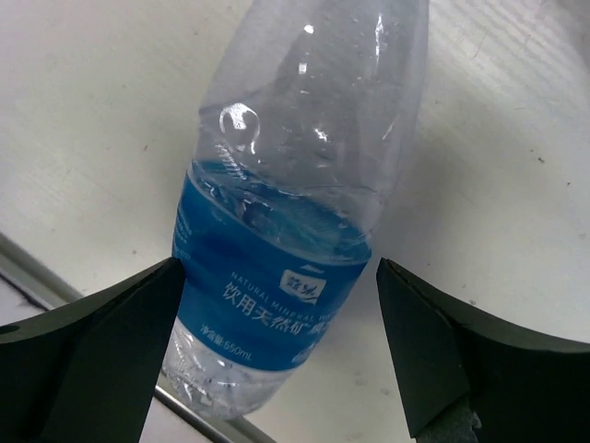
[request] The bottle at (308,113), left of the hand or right of it?
A) left B) right
[reply] B
